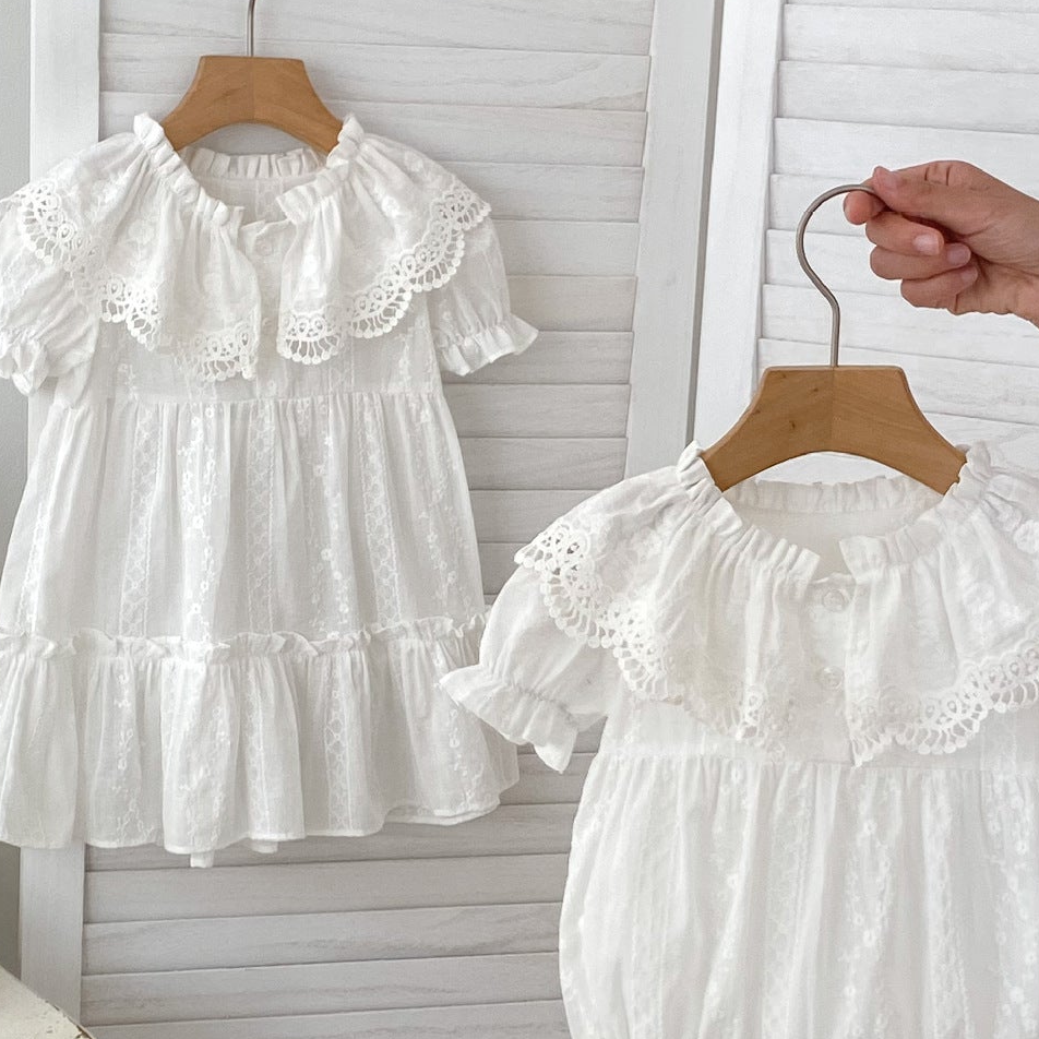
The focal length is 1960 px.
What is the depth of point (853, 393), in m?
1.188
